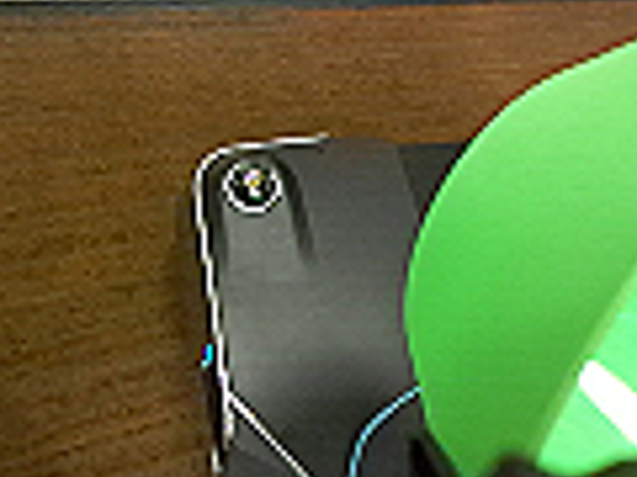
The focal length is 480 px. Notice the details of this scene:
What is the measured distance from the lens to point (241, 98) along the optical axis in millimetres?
774

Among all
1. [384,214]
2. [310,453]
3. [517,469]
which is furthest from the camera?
[384,214]

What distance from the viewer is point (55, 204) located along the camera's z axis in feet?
2.216

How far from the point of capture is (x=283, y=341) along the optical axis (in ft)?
1.428

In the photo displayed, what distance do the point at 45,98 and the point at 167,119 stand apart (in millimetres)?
198

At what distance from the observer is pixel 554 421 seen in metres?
0.102

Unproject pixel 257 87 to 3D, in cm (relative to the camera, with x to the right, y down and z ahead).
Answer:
(-9.8, -24.7, 79.9)

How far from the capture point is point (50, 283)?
0.643m

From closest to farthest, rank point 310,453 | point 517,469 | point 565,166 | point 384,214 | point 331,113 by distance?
point 517,469 < point 565,166 < point 310,453 < point 384,214 < point 331,113

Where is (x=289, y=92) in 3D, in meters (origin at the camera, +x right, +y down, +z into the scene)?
(-0.045, -0.234, 0.781)

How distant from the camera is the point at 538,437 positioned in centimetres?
10.4

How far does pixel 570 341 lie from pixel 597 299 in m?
0.011

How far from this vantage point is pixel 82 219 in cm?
64.6

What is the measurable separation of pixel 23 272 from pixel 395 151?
511 millimetres

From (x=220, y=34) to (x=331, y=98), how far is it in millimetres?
237

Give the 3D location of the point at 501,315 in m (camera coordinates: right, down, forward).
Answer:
(0.048, 0.020, 0.123)

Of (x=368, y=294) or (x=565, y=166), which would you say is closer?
(x=565, y=166)

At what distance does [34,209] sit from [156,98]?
0.776 feet

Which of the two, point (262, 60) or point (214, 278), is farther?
point (262, 60)

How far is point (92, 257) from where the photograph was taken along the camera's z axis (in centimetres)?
61.9

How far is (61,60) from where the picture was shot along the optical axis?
32.13 inches

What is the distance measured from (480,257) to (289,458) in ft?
1.078

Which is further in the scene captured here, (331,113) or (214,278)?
(331,113)
